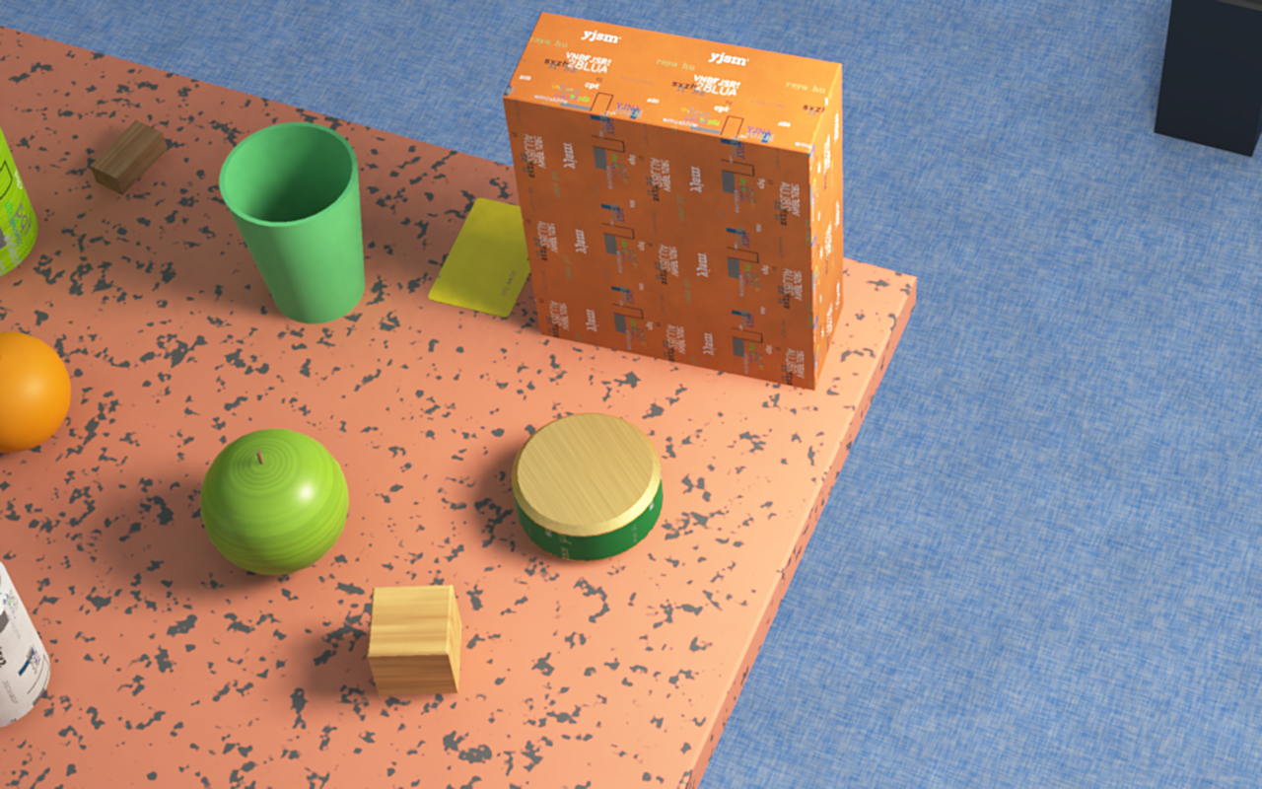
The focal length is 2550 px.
Q1. Out of the card at column 485, row 261 and the block at column 414, row 640, which one is the farther away?
A1. The card.

Q2. From where the camera sits, does the point at column 723, row 168 lie nearer than the point at column 854, row 86? (yes/no)
A2. Yes.

Q3. Tell me which of the point at column 1027, row 581 and the box at column 680, row 196 is more distant from the lens.
A3. The point at column 1027, row 581.

Q4. Quick sanity check: the point at column 867, row 429 more than 400 centimetres out from the camera? (yes/no)
A4. No.

